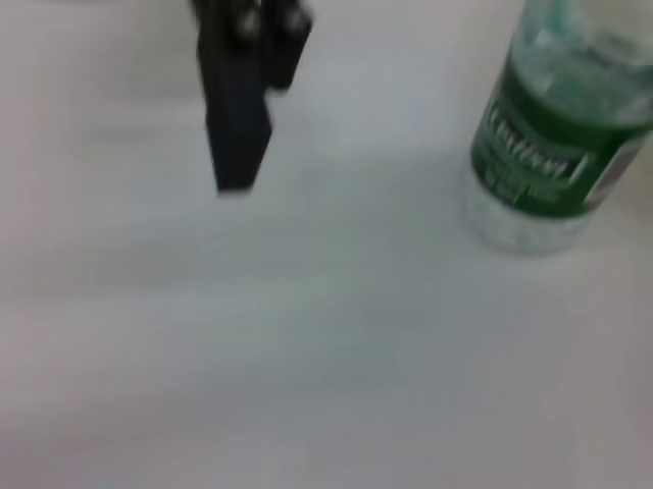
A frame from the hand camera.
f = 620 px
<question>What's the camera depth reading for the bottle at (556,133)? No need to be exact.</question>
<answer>214 millimeters.</answer>
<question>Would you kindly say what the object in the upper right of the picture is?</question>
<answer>It is a clear plastic bottle with a green label.</answer>
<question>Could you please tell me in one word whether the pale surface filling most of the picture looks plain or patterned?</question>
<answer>Plain</answer>
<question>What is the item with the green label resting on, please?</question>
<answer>On a pale, whitish surface</answer>
